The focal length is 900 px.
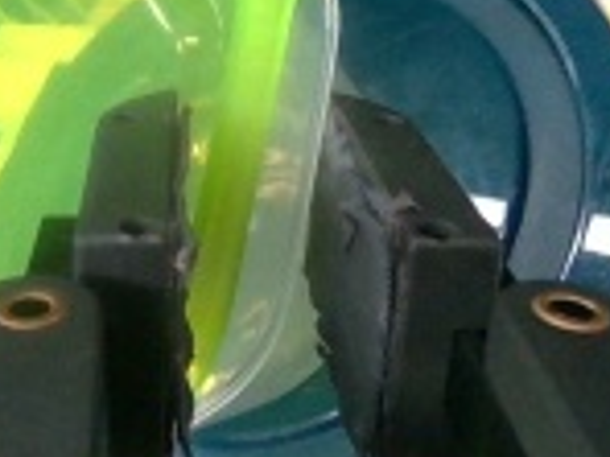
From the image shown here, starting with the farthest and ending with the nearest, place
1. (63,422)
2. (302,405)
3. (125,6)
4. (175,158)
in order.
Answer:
(302,405) > (125,6) > (175,158) > (63,422)

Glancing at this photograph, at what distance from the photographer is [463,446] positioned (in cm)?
8.1

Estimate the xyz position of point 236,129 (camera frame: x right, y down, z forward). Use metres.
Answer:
(-0.008, -0.011, 0.100)

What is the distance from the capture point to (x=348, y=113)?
0.10 meters

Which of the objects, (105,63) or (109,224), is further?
(105,63)

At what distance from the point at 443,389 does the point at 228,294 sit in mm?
27

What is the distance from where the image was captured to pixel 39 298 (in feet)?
0.23

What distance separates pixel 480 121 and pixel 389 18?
3.4cm

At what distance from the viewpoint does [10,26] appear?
0.455 ft

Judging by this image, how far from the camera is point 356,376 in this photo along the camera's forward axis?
86 millimetres

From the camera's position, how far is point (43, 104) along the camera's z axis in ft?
0.44

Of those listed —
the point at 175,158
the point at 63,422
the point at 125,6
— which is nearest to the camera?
the point at 63,422

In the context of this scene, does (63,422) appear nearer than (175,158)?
Yes

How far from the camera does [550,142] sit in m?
0.17

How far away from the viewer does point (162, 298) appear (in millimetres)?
76

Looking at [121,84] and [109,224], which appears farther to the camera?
[121,84]

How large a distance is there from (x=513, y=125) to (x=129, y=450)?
115 mm

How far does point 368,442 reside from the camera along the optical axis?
0.08 m

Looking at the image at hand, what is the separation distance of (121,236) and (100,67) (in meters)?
0.06

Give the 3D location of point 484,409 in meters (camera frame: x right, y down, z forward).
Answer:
(0.014, 0.014, 0.075)

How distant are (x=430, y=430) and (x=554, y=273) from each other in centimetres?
8.4

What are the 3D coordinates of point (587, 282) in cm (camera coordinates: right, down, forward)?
(4.5, 0.8, 15.8)
